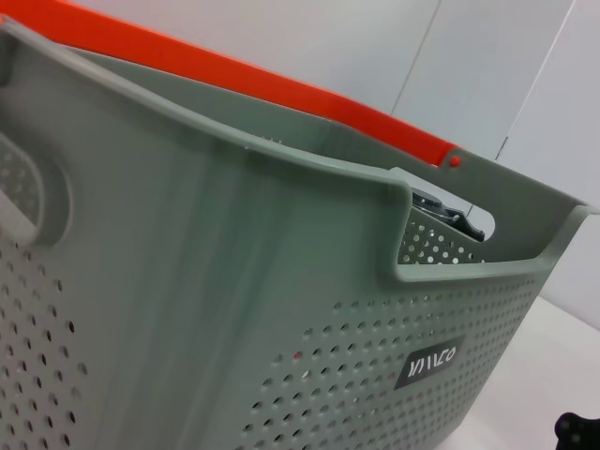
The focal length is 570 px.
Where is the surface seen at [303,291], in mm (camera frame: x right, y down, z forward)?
(3, 20, 185)

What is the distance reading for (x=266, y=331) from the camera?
184 millimetres

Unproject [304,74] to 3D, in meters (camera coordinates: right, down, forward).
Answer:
(0.009, -0.142, 0.526)

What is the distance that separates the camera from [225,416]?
19.1cm

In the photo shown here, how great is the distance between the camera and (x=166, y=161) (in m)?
0.156

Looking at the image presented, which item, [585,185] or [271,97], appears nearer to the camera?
[271,97]

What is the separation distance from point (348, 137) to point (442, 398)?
0.265 m

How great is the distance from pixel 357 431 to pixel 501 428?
256 mm

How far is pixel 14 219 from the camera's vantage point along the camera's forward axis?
197 mm

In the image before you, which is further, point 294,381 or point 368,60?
point 368,60

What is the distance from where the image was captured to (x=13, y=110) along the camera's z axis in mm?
193

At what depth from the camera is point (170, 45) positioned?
387 millimetres

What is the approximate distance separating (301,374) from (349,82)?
42.2 centimetres

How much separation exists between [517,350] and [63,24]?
0.558 metres

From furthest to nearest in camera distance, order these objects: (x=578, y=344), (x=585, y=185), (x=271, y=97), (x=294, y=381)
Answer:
(x=585, y=185) > (x=578, y=344) > (x=271, y=97) > (x=294, y=381)

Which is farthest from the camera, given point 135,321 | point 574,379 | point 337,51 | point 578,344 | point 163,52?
point 578,344

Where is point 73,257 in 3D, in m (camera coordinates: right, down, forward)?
(-0.071, 0.009, 0.184)

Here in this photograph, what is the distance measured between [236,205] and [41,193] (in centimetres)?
6.8

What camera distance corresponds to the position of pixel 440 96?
71.8 cm

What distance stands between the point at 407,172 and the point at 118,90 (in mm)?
374

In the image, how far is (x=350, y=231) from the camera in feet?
0.599

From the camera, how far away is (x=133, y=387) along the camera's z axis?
0.180 meters
